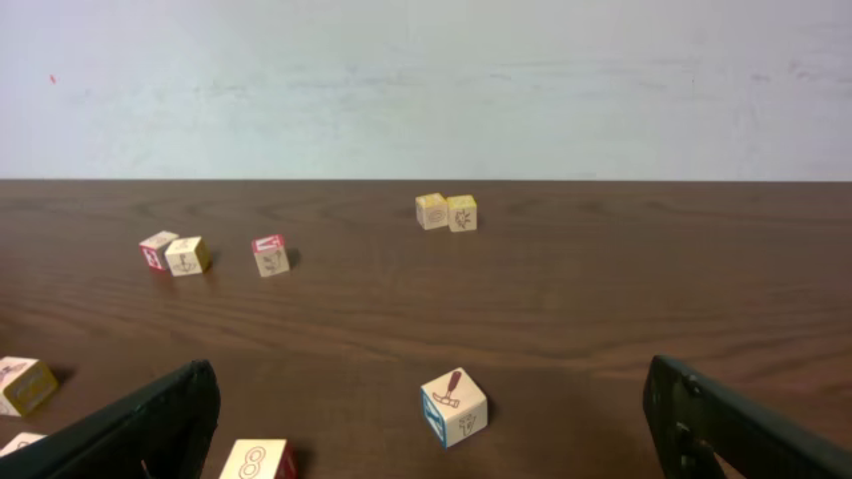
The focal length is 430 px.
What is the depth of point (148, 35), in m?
0.573
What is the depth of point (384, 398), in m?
0.297
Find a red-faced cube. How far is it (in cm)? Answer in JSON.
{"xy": [155, 245], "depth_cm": 44.1}
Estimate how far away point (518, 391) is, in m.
0.296
